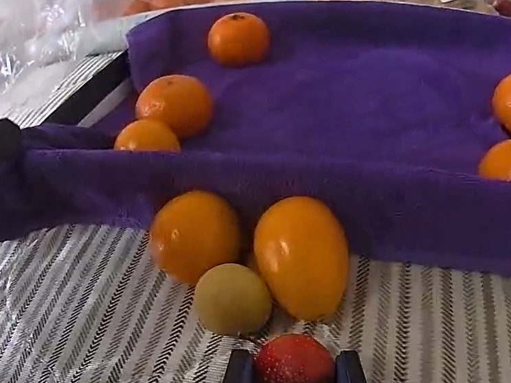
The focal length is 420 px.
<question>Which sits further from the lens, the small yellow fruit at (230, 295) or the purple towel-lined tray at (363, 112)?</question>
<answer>the purple towel-lined tray</answer>
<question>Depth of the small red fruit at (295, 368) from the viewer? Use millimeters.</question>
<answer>113 mm</answer>
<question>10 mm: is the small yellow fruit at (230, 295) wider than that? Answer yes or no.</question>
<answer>yes</answer>
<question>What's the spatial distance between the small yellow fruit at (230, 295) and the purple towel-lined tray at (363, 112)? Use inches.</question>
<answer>5 in</answer>
